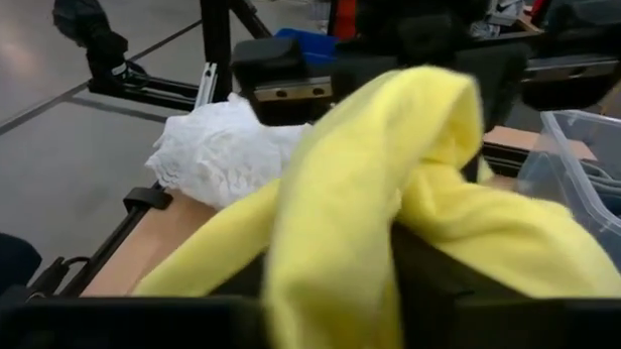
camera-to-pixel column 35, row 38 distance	2.7 metres
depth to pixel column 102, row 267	0.4 metres
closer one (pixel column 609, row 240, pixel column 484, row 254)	Pixel column 484, row 254
